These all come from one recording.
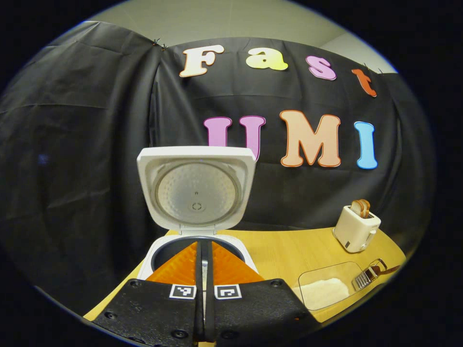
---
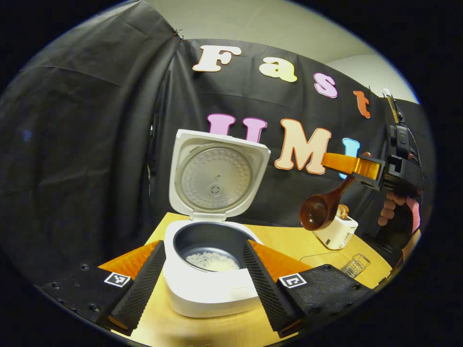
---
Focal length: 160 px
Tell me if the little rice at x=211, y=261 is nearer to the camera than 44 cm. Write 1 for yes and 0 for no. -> 1
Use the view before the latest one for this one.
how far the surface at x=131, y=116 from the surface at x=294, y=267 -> 94.7 cm
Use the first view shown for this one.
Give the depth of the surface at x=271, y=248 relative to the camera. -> 51.2 cm
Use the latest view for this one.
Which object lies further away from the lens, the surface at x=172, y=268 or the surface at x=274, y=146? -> The surface at x=274, y=146
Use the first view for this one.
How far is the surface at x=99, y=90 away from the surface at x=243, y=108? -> 64.2 cm
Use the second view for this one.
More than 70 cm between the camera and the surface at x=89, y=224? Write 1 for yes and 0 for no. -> 0
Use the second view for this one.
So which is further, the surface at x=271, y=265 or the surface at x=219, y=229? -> The surface at x=219, y=229
